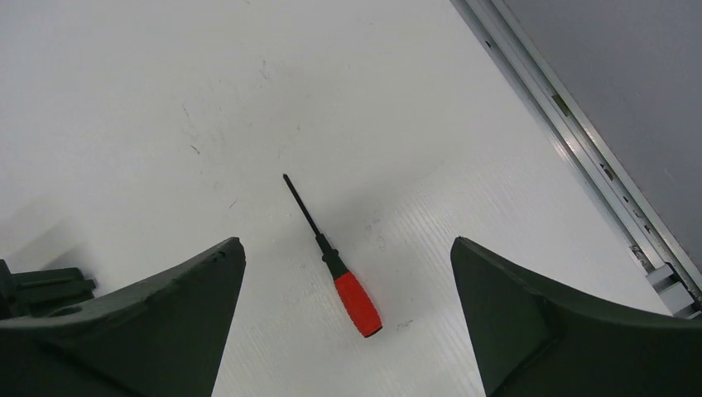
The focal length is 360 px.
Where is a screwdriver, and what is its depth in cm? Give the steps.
Location: (357, 302)
Opposite edges: (286, 175), (374, 334)
Size in the image = sqrt((374 - 286)^2 + (334 - 175)^2) = 182 px
Actual size: about 16.5 cm
Depth = focal length * actual size / size in the image = 360 * 16.5 / 182 = 32.6 cm
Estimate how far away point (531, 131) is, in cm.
33.2
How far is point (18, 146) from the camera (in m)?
0.374
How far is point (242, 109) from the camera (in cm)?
35.9
